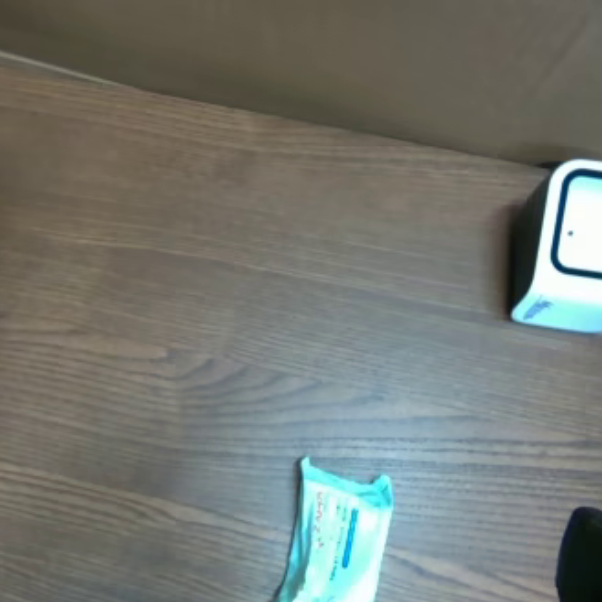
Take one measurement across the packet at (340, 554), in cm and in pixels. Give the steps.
True size ≈ 6.5 cm
Opposite edges: (294, 542), (379, 564)
Size in the image = √((379 − 294)² + (564 − 542)²) = 88 px
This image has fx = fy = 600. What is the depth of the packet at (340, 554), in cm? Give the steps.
Depth = focal length × true size ÷ size in the image = 600 × 6.5 ÷ 88 = 44.3 cm
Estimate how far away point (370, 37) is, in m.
0.492
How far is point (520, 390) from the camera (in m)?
0.507
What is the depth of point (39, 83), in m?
0.599
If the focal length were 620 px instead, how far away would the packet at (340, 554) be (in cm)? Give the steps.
Depth = focal length × true size ÷ size in the image = 620 × 6.5 ÷ 88 = 45.8 cm
